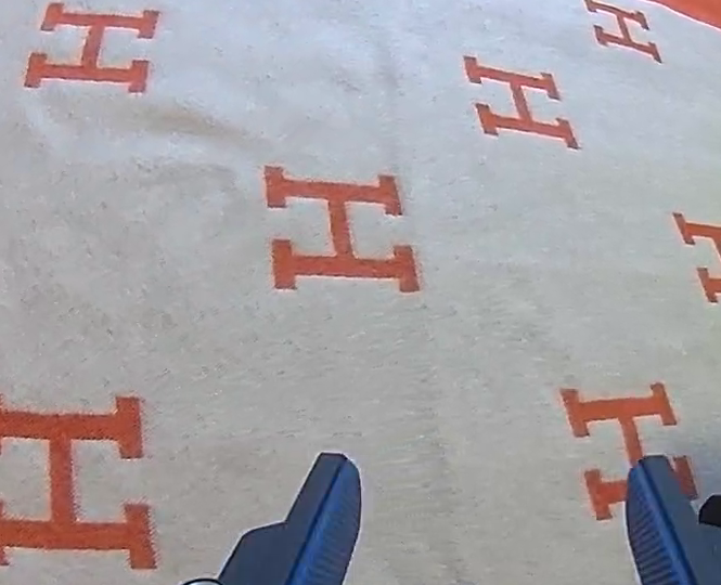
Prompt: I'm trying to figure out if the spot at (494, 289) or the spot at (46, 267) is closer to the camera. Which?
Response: the spot at (46, 267)

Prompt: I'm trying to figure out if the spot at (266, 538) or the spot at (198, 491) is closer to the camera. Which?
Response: the spot at (266, 538)

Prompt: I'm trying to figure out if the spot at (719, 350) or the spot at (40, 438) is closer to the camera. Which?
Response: the spot at (40, 438)

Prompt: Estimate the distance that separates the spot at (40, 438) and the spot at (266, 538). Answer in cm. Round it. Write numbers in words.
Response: nine centimetres

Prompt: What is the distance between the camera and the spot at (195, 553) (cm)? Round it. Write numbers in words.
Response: fifteen centimetres

